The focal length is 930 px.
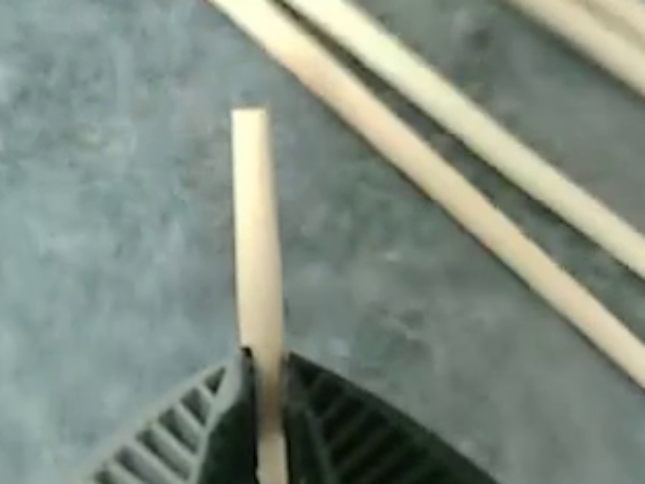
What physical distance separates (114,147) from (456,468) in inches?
2.86

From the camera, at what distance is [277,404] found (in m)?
0.131

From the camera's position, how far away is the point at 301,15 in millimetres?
144

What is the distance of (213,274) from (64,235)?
0.075ft

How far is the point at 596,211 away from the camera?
15.0 centimetres

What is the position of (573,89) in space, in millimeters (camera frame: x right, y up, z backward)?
(40, 24, -148)

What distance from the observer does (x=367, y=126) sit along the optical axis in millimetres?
145

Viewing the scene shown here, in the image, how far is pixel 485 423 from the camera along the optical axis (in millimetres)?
154

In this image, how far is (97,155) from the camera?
0.142 m

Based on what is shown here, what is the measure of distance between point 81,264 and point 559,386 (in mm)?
80

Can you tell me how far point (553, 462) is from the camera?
6.14 inches

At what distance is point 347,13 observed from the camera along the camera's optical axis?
0.466 ft

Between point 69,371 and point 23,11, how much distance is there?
54mm

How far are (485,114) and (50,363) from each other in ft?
0.257

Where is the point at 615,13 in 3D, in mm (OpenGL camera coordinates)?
(46, 36, -147)

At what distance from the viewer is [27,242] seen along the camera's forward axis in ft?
0.468

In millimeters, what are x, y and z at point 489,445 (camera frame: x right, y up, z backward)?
(28, -34, -155)

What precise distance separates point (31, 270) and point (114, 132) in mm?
24
